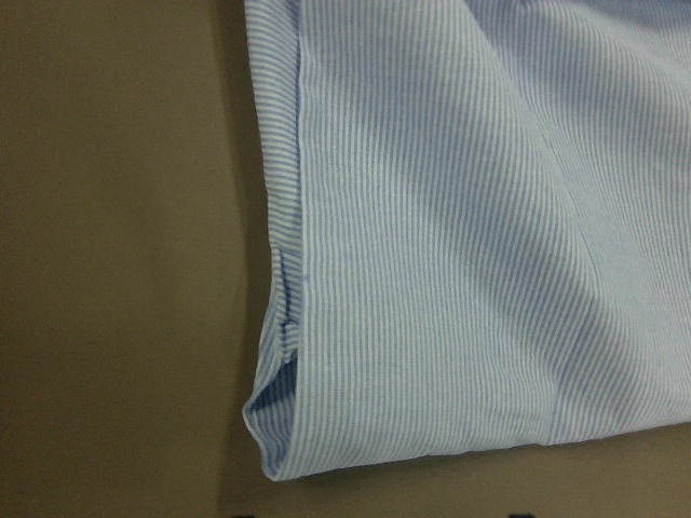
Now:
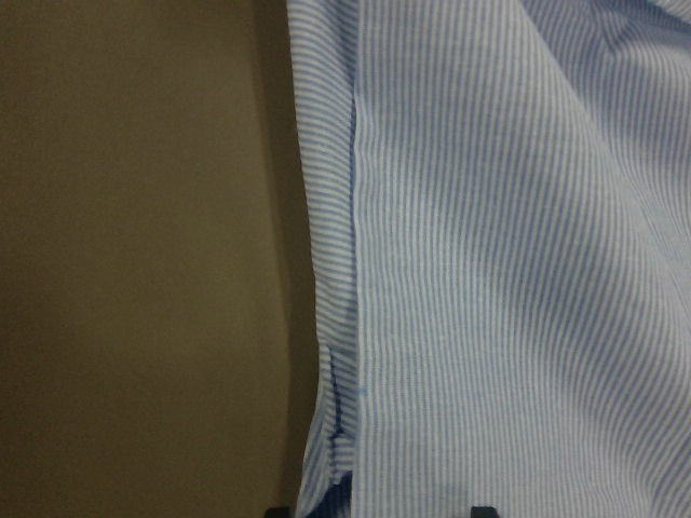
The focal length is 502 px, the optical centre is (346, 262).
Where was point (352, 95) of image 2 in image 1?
[297, 37]
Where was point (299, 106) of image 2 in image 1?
[251, 45]
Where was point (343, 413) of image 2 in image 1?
[292, 304]
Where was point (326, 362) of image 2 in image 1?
[277, 261]
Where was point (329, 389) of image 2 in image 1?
[280, 283]
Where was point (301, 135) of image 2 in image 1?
[253, 71]
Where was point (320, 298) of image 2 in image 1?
[271, 210]
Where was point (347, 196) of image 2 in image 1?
[293, 122]
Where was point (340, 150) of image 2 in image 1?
[287, 83]
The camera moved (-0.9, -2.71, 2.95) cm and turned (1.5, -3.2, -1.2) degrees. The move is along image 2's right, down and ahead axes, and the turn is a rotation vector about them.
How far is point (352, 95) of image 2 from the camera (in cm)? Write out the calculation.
In image 1: (297, 37)
Lens distortion: small
With the camera's turn undone = (297, 37) rotated by (-1.5, 3.2, 1.2) degrees = (330, 53)
Parallax in y = 53 - 95 = -42 px
Pixels from centre = 53 - 262 = -209 px
Depth = (focal length · move down - pixels from centre · move ahead) / parallax = (502 · (-2.71) - (-209) · 2.95) / (-42) = (-1360.42 - (-616.55)) / (-42) = -743.87 / (-42) = 17.7 cm
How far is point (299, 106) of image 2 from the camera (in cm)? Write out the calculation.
In image 1: (251, 45)
Lens distortion: small
With the camera's turn undone = (251, 45) rotated by (-1.5, 3.2, 1.2) degrees = (285, 61)
Parallax in y = 61 - 106 = -45 px
Pixels from centre = 61 - 262 = -201 px
Depth = (focal length · move down - pixels from centre · move ahead) / parallax = (502 · (-2.71) - (-201) · 2.95) / (-45) = (-1360.42 - (-592.95)) / (-45) = -767.47 / (-45) = 17.1 cm
